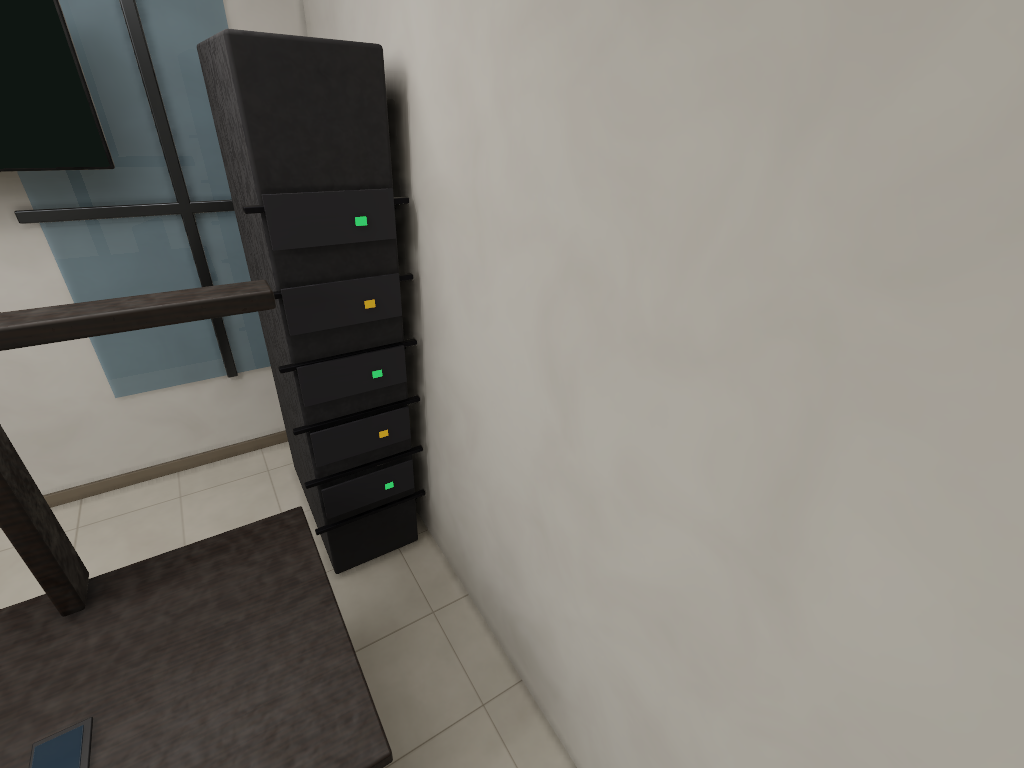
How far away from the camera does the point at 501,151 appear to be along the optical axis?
132.4cm

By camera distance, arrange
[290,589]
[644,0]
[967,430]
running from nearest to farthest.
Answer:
[967,430]
[644,0]
[290,589]

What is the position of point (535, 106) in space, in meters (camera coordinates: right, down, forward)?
(0.056, -0.662, 1.162)

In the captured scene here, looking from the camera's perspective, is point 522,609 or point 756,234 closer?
point 756,234

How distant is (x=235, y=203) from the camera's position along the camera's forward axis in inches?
90.07

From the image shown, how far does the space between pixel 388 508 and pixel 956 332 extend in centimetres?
237.0

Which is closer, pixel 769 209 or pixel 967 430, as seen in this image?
pixel 967 430

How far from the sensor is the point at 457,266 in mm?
1716

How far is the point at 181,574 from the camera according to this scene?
1.646 metres

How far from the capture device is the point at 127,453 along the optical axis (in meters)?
2.984

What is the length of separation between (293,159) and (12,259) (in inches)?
71.21

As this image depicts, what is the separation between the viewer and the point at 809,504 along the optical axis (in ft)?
2.688

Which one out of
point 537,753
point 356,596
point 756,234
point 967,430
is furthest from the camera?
point 356,596

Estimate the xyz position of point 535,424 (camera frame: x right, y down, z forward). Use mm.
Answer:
(73, 127, 1523)

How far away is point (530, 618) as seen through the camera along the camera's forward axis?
1.920 metres

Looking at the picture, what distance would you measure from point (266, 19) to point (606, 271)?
249.8 cm

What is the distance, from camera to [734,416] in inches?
35.51

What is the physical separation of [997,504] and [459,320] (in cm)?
149.5

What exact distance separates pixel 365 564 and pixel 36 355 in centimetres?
202.3

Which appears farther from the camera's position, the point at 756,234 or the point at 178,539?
the point at 178,539

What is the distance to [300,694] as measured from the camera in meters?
1.341

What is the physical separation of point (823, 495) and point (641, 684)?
894 mm

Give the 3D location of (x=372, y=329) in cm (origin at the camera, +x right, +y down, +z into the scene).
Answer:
(-58.4, -22.8, 203.9)
